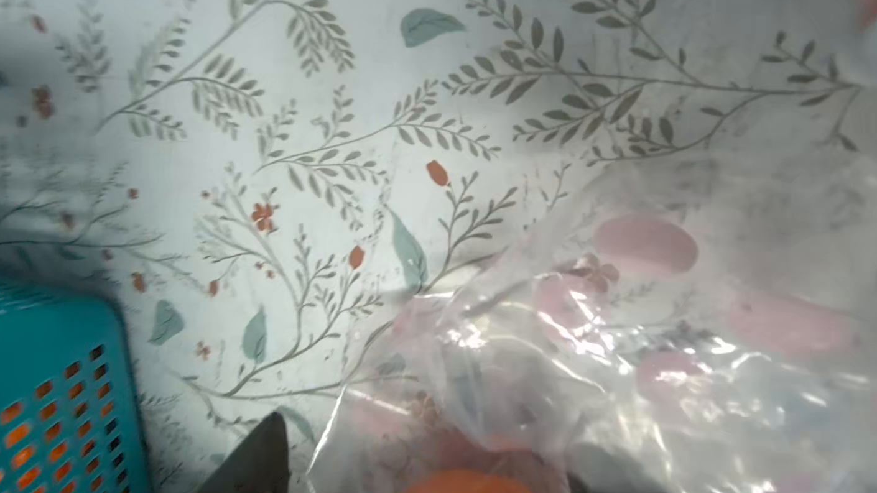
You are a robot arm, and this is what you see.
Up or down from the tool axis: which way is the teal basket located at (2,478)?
You'd move down.
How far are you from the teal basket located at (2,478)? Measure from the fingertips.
Around 20.7 cm, I'd say.
